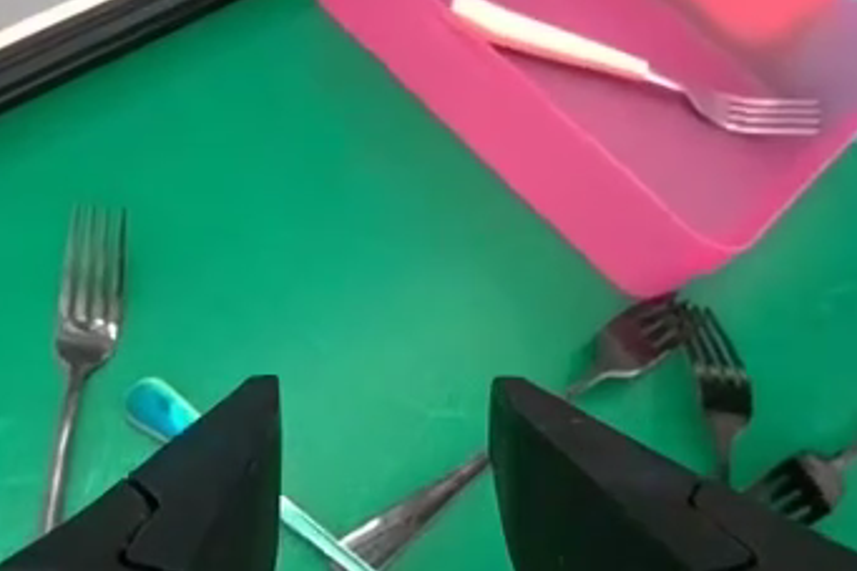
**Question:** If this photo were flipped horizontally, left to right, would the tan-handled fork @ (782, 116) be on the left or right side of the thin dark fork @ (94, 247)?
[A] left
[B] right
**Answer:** A

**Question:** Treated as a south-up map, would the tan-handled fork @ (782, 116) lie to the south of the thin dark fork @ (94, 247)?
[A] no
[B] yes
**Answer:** B

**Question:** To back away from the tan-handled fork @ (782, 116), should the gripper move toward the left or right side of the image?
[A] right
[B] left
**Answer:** B

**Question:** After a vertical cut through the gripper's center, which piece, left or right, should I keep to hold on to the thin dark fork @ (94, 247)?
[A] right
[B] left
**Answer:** B

